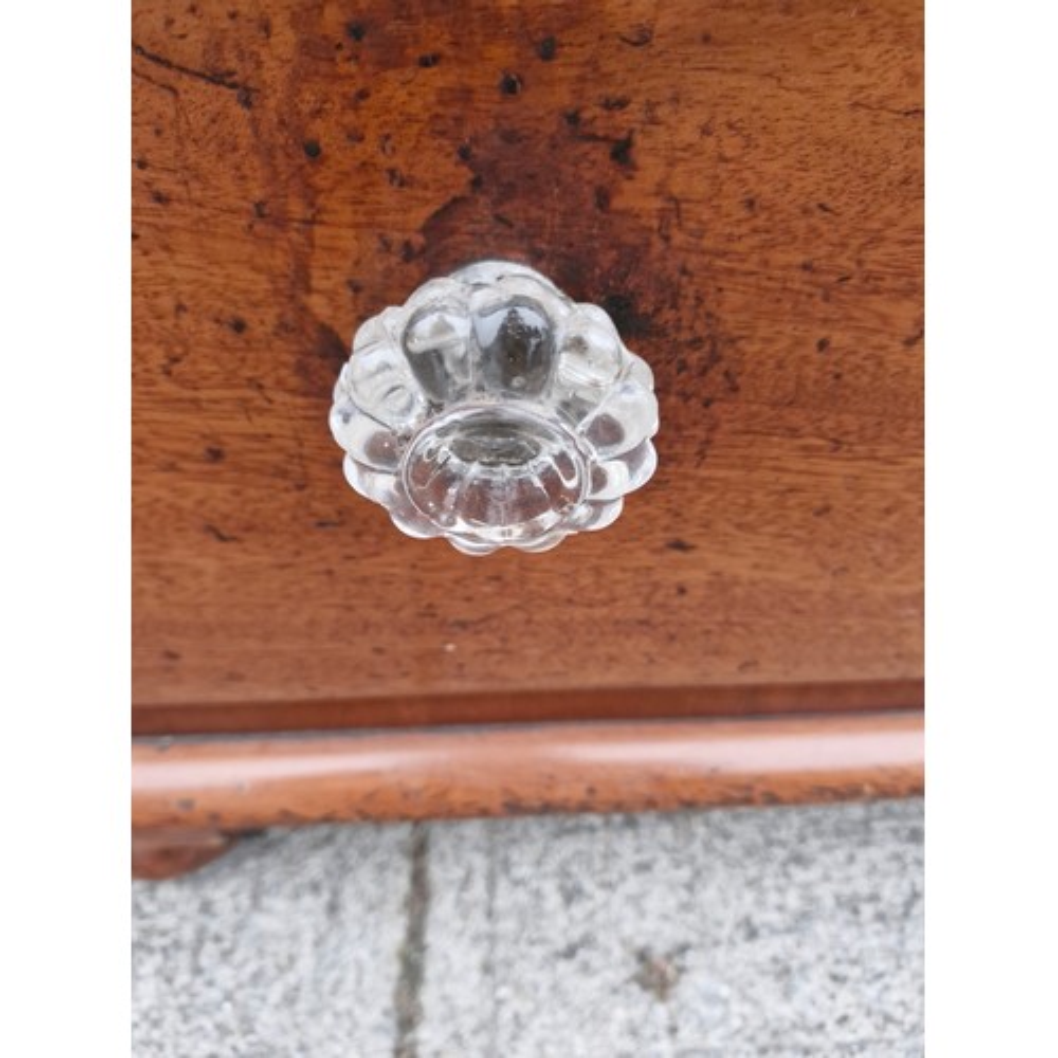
- the glass knob center dome at (496, 413) aperture needed: 2.0 in.
- the glass knob center dome at (496, 413) camera range: 10.6 in.
